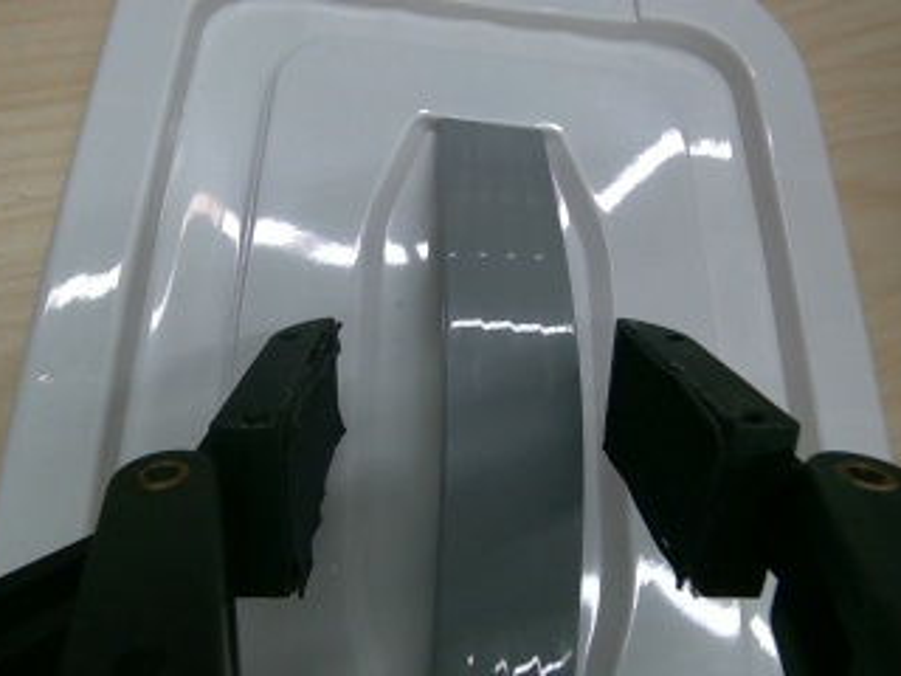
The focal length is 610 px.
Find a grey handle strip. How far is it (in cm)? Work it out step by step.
Position in the image: (511, 545)
Edge pixels: (447, 398), (579, 399)
Apparent size = sqrt((579 - 447)**2 + (399 - 398)**2) = 132 px
Actual size ~ 2.5 cm
Depth = focal length * actual size / apparent size = 610 * 2.5 / 132 = 11.6 cm
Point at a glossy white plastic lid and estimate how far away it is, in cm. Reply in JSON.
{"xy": [249, 221], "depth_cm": 13.7}
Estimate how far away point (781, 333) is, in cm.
15.0
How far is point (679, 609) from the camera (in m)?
0.13
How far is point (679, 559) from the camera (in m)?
0.08
